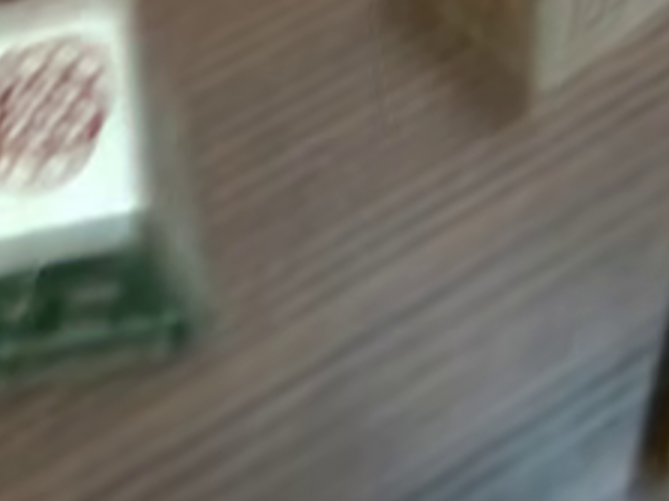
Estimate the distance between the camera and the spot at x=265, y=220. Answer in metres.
0.130 meters
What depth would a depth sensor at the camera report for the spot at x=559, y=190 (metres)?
0.125 meters
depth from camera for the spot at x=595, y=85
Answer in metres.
0.131 meters
